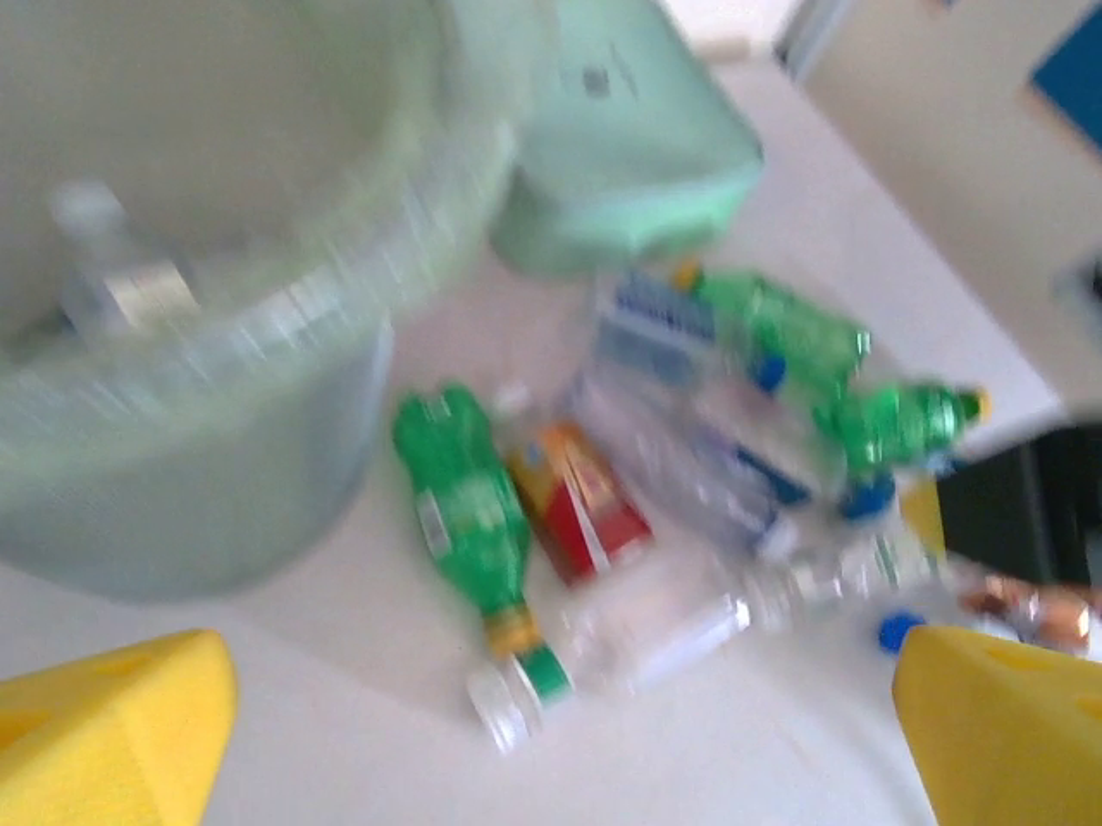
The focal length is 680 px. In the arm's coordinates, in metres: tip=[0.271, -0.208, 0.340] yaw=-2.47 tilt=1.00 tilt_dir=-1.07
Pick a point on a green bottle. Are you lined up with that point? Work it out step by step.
Green bottle: at (476, 529)
Going straight down, the gripper lands at: (408, 771)
Offset right in the picture ≈ 0.021 m
Offset up in the picture ≈ 0.118 m
Picture right, in the arm's axes = (cos(yaw), sin(yaw)) = (cos(-2.47), sin(-2.47)) = (-0.783, -0.622)
Picture up, in the arm's axes = (-sin(yaw), cos(yaw)) = (0.622, -0.783)
Move = offset right × picture right + offset up × picture up = 0.021 × (-0.783, -0.622) + 0.118 × (0.622, -0.783) = (0.057, -0.105) m
New position = tip + move = (0.271, -0.208) + (0.057, -0.105) = (0.328, -0.313) m
Distance to move = √(0.057² + (-0.105)²) = 0.119 m
Lined up (within 0.02 m)? 0.119 ≥ 0.02, so no
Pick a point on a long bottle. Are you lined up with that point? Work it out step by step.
Long bottle: at (663, 611)
Going straight down, the gripper lands at: (408, 771)
Offset right in the picture ≈ 0.134 m
Offset up in the picture ≈ 0.082 m
Picture right, in the arm's axes = (cos(yaw), sin(yaw)) = (cos(-2.47), sin(-2.47)) = (-0.783, -0.622)
Picture up, in the arm's axes = (-sin(yaw), cos(yaw)) = (0.622, -0.783)
Move = offset right × picture right + offset up × picture up = 0.134 × (-0.783, -0.622) + 0.082 × (0.622, -0.783) = (-0.054, -0.148) m
New position = tip + move = (0.271, -0.208) + (-0.054, -0.148) = (0.217, -0.356) m
Distance to move = √((-0.054)² + (-0.148)²) = 0.158 m
Lined up (within 0.02 m)? 0.158 ≥ 0.02, so no
